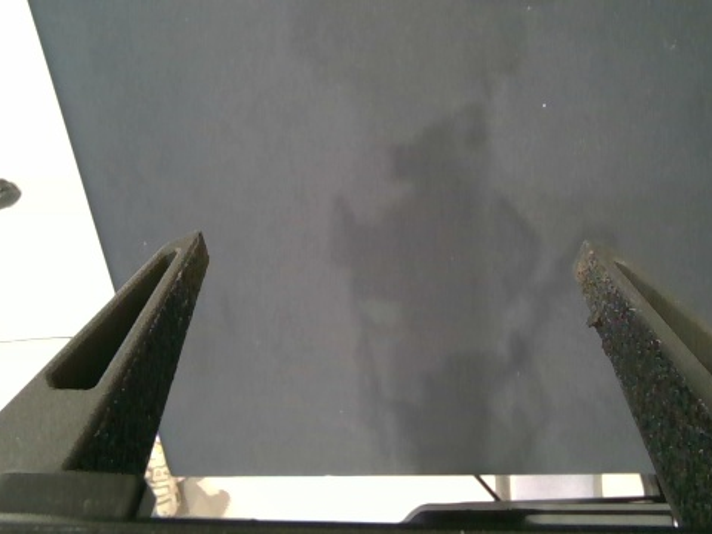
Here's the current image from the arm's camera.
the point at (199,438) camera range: 40 cm
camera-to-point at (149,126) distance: 33 cm
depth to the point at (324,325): 35 cm
